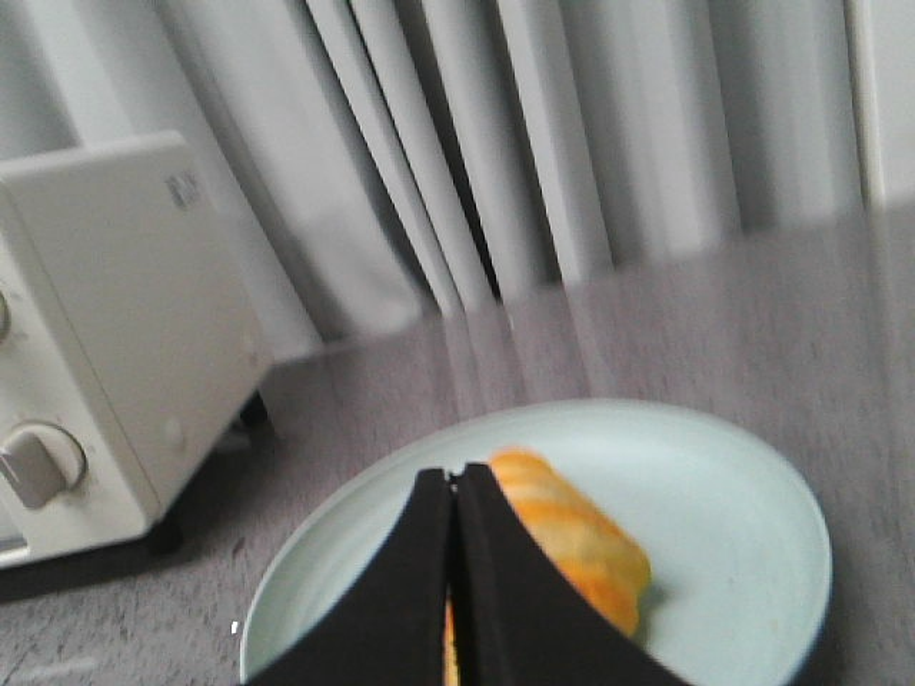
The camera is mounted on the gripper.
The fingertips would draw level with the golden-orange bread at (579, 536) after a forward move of 0.08m.
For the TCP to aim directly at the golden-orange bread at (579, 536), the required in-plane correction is 0.04m to the right and 0.07m down.
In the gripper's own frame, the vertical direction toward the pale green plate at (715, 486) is down.
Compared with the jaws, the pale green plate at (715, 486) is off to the right.
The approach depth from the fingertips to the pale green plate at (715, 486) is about 0.14m.
